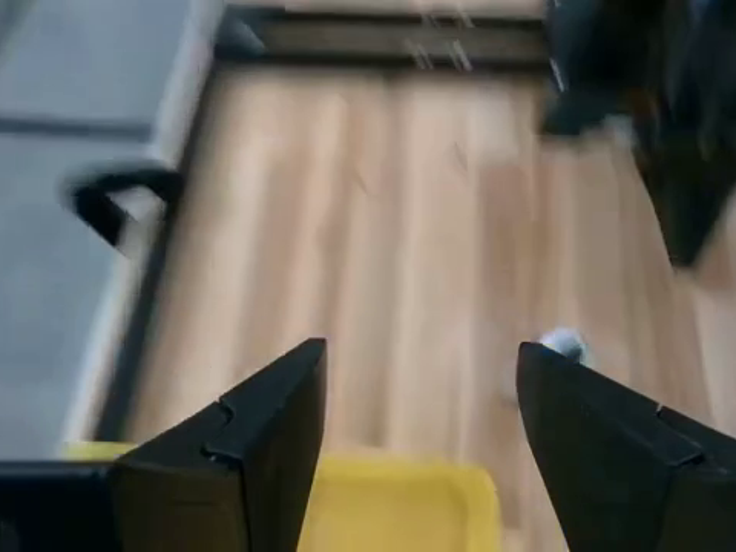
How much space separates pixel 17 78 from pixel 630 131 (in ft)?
5.949

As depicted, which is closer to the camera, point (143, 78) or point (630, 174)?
point (630, 174)

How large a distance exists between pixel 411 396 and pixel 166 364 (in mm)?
182

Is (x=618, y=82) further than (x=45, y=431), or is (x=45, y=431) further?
(x=45, y=431)

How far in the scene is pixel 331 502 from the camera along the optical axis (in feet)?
1.071

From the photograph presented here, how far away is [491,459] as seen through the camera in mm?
329

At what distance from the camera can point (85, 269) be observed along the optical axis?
1.293m

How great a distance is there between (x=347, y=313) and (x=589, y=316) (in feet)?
0.592

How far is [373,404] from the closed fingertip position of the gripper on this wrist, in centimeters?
25.1

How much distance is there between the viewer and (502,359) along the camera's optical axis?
13.95 inches

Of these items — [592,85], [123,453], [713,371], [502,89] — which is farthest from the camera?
[502,89]

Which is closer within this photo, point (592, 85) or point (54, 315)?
point (592, 85)

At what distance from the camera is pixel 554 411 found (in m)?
0.085

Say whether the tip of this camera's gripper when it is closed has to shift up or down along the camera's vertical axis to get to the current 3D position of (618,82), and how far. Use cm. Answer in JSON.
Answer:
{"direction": "up", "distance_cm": 13.4}

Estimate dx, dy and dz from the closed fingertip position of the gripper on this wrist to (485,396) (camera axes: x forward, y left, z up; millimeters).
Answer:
(237, -68, -65)

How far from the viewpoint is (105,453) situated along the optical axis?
0.310 metres

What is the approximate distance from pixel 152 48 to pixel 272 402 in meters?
1.762

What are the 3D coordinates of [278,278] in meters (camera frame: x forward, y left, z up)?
(0.390, 0.069, -0.002)

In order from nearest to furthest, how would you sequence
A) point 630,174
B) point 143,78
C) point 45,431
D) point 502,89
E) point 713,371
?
point 713,371, point 630,174, point 502,89, point 45,431, point 143,78

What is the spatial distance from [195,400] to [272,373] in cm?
29.9

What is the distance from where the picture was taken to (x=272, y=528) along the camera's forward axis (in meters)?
0.074

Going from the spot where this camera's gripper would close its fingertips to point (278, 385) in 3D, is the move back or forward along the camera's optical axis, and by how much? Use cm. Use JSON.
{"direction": "back", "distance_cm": 2.5}

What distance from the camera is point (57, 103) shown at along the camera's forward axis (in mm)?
1491

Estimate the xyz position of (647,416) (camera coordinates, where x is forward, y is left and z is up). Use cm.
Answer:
(6.8, -4.0, -2.0)

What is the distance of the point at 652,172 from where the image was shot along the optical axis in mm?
297

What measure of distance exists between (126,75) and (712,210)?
1.641 meters

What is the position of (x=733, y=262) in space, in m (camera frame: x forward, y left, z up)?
(0.368, -0.282, 0.010)
